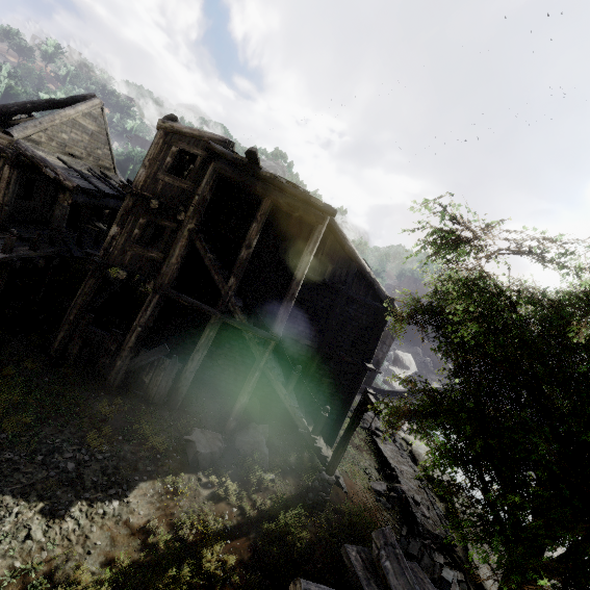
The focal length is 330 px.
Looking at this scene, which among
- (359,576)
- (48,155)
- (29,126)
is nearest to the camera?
(359,576)

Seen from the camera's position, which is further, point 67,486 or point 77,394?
point 77,394

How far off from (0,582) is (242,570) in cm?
545

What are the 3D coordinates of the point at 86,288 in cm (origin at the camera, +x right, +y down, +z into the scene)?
(-748, -23, 1204)

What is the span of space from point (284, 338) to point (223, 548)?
8.07 m

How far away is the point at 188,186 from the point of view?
1218 centimetres

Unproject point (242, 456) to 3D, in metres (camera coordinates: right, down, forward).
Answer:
(-1.97, 6.13, 12.76)

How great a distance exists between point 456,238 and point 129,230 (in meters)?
10.8

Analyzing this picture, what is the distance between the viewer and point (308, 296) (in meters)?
15.5

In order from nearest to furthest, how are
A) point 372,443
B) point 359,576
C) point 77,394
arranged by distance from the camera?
point 359,576 → point 77,394 → point 372,443

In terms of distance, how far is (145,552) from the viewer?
8.59 metres

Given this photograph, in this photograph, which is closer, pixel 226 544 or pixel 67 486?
pixel 67 486

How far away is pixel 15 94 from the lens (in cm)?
4087

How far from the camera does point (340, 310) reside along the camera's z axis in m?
15.7

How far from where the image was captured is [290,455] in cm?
1421

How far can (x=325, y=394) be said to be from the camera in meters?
16.3

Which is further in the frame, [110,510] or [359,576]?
[110,510]

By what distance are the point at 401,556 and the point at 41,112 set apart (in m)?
61.3

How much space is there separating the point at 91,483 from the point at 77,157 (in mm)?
14619

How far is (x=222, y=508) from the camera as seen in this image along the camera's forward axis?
34.8 ft

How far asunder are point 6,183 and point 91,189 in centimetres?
273

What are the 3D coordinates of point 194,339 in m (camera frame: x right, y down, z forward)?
(-4.52, 2.00, 14.98)

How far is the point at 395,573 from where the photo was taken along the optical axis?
4992mm
